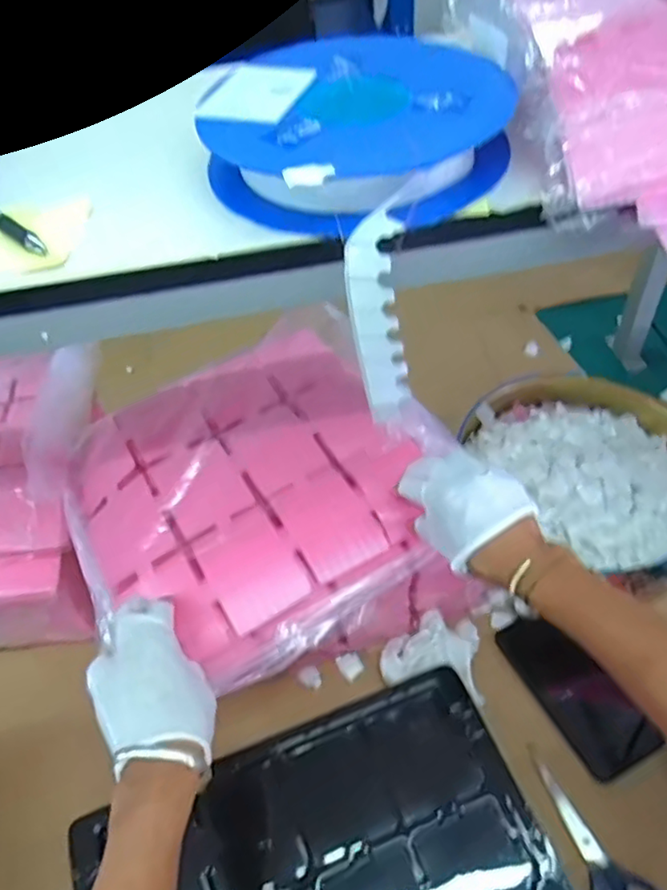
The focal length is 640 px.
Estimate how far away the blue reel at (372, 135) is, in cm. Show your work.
Edges: (198, 139), (517, 90)
Actual span ≈ 22.1 cm
Span in the image = sqrt((517 - 198)^2 + (139 - 90)^2) = 323 px
Distance = focal length * actual span / span in the image = 640 * 22.1 / 323 = 43.8 cm
